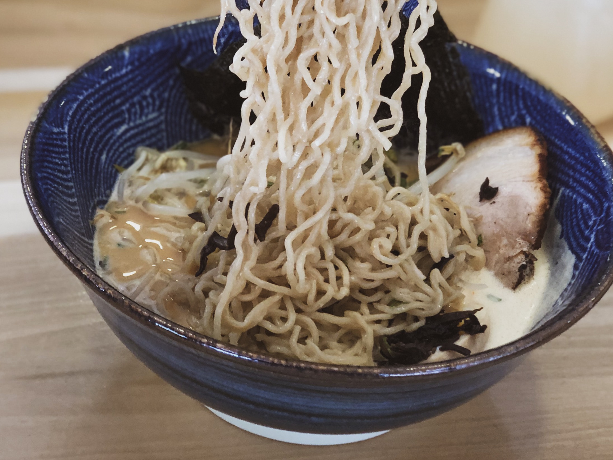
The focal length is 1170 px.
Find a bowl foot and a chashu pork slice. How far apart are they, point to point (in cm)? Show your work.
Bowl foot: at (296, 436), depth ≈ 37.9 cm
Chashu pork slice: at (504, 198), depth ≈ 42.3 cm
Gap in the image plane ≈ 10.5 cm
Depth gap = 42.3 - 37.9 = 4.4 cm
Total distance = √(gap in the image plane² + depth gap²) = √(10.5² + 4.4²) = 11.4 cm
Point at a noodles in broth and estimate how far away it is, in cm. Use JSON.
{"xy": [307, 170], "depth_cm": 40.5}
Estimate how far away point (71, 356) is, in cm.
40.9
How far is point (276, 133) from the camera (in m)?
0.393
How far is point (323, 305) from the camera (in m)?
0.392
